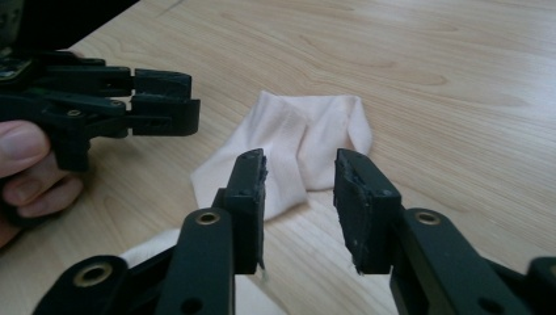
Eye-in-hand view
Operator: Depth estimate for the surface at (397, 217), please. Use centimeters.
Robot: I'd say 7.4 cm.
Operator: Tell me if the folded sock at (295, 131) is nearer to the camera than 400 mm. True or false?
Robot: true
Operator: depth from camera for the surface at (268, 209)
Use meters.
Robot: About 0.182 m.
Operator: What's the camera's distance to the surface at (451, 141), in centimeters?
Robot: 18.3 cm from the camera.
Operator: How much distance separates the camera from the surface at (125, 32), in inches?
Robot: The camera is 14.5 in from the surface at (125, 32).
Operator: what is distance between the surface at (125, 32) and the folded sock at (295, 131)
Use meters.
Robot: Around 0.304 m, point to point.
